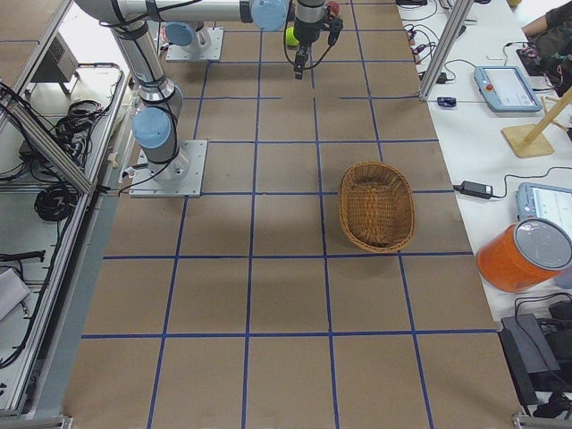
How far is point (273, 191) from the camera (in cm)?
118.6
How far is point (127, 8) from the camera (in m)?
0.69
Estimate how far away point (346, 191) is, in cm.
114.7
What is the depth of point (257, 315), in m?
0.97
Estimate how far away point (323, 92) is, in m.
1.44
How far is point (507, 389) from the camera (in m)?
0.87
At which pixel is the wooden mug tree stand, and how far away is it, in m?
(527, 141), 1.370 m
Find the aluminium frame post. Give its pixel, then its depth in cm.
(456, 21), 110.8 cm
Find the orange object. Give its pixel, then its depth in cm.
(526, 254), 91.9 cm
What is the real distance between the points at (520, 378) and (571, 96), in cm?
97.4
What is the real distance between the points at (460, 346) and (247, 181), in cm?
84.6
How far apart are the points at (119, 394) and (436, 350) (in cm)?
86.8
